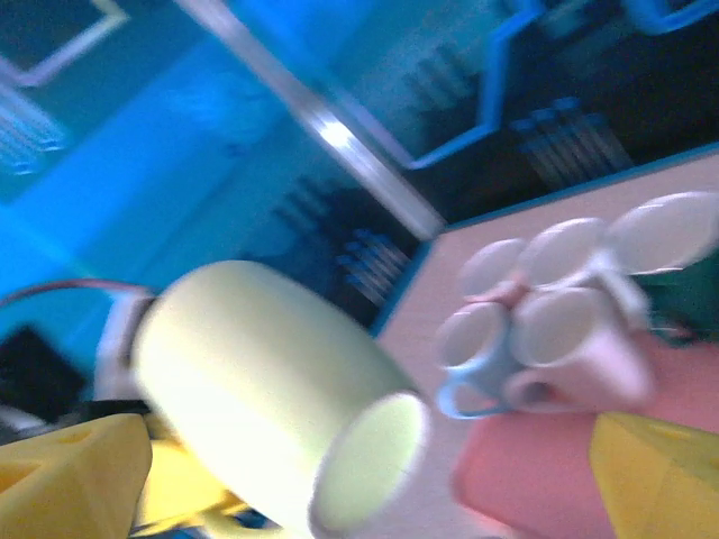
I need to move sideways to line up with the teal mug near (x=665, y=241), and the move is 239 millimetres to the right.
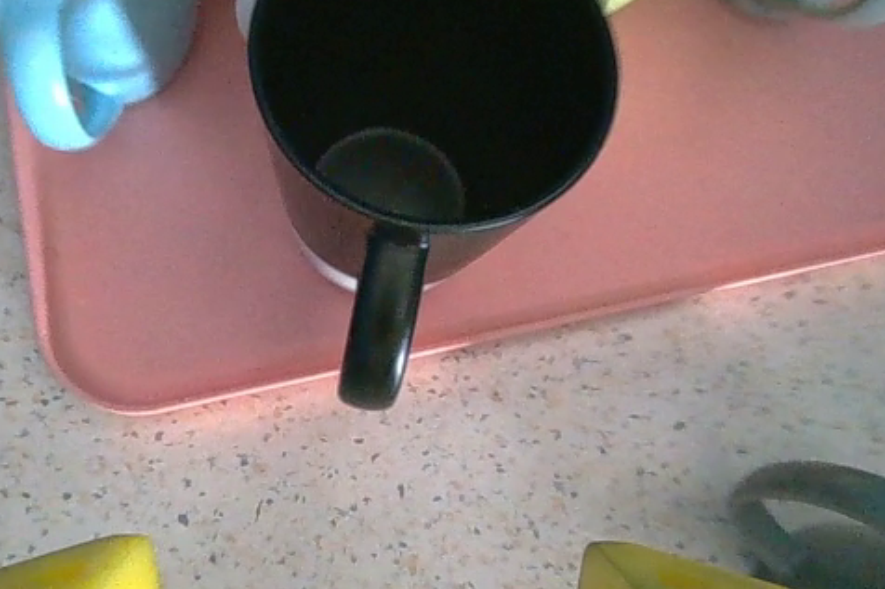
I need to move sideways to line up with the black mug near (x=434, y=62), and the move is 19 millimetres to the right.
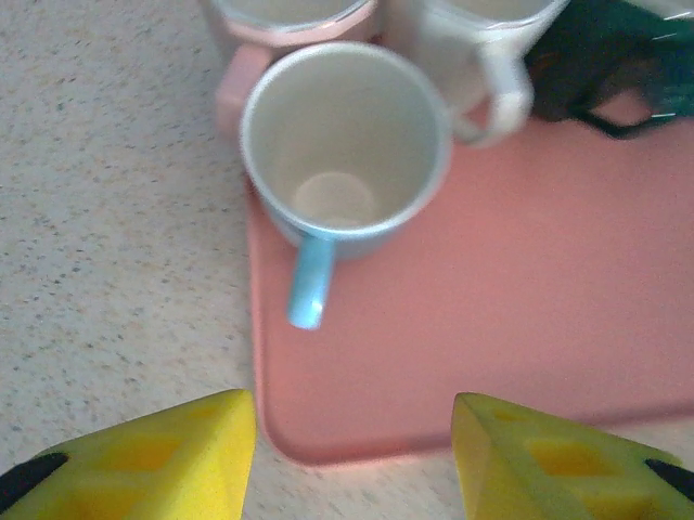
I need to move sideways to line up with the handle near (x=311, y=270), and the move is 16 millimetres to the left.
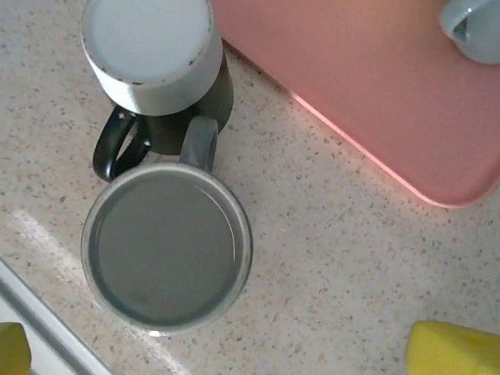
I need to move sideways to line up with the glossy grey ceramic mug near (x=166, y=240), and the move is 21 millimetres to the left.
